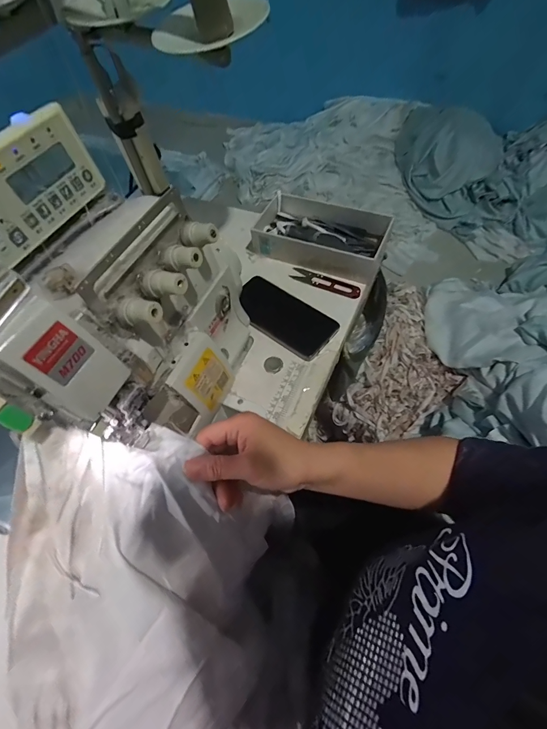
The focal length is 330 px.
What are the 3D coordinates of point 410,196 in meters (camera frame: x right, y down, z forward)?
(0.682, -0.841, 1.643)

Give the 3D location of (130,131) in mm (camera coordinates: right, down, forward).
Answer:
(-239, -390, 550)

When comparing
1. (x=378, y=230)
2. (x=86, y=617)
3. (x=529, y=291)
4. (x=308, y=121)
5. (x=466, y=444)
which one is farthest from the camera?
(x=308, y=121)

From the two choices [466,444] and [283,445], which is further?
[466,444]

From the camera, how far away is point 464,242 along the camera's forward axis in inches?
61.12

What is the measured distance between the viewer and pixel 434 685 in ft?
0.726

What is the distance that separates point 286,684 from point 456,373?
0.697 m

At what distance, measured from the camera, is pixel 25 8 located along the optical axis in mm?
381

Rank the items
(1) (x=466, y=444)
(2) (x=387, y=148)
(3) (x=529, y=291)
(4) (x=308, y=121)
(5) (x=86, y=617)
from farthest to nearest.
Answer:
(4) (x=308, y=121)
(2) (x=387, y=148)
(3) (x=529, y=291)
(1) (x=466, y=444)
(5) (x=86, y=617)

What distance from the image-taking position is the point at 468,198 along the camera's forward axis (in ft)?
5.140

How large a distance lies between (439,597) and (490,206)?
5.606 feet

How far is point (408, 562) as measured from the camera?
0.289 m

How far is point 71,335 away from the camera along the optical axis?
220mm

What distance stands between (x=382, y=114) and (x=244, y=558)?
2.131 m

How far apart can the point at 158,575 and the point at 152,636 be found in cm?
4.2

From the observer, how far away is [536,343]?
0.708m

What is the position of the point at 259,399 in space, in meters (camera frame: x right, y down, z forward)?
(-0.018, 0.046, 0.434)

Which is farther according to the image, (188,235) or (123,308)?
(188,235)

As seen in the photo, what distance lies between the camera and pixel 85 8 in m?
0.383

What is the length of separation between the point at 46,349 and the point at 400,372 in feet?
2.495

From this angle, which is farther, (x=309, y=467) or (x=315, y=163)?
(x=315, y=163)

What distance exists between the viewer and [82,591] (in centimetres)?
24.9

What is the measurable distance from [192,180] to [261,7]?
189.7cm
